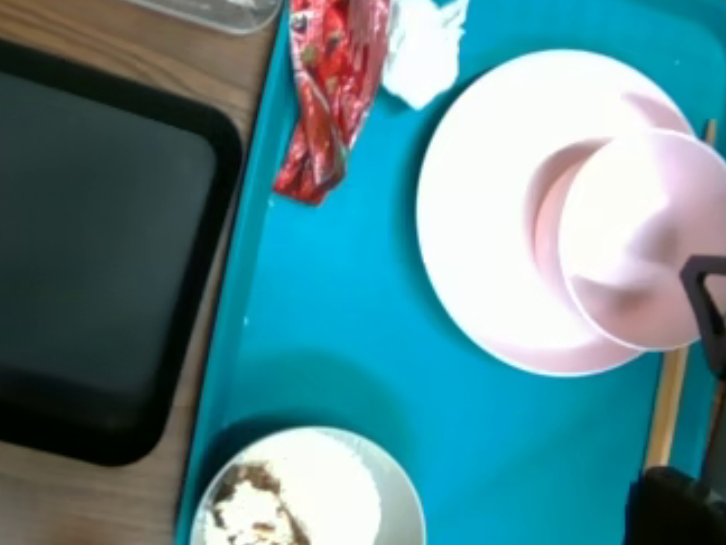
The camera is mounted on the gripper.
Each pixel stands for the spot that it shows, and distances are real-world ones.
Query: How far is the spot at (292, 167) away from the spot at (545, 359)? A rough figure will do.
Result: Around 185 mm
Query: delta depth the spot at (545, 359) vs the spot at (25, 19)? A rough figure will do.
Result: Around 75 mm
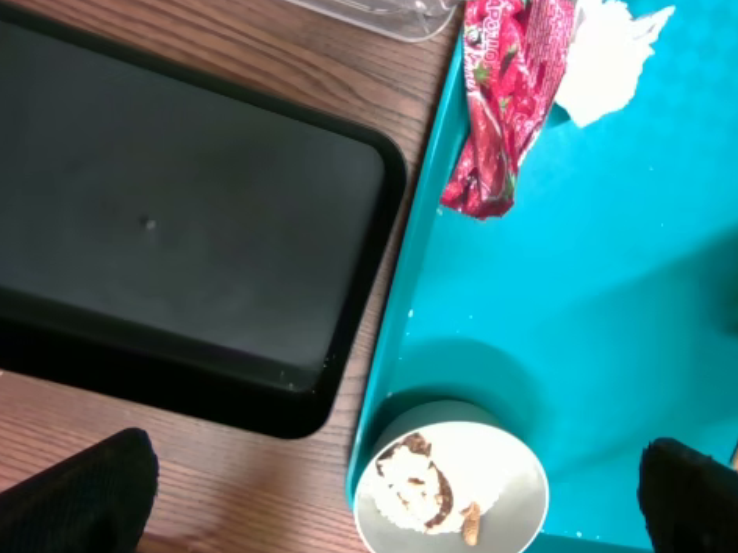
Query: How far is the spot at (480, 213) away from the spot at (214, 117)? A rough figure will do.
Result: Around 159 mm
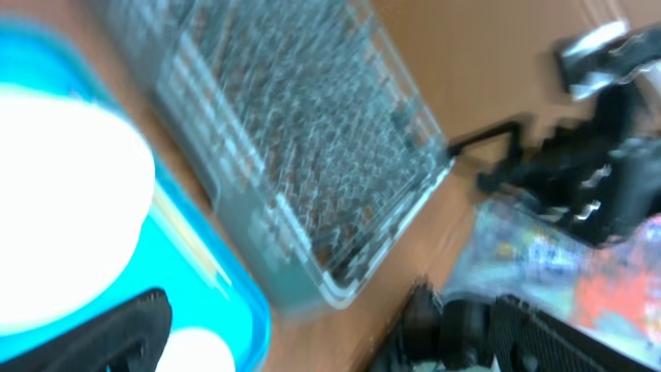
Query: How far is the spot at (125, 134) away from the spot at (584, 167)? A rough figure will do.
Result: Around 363 mm
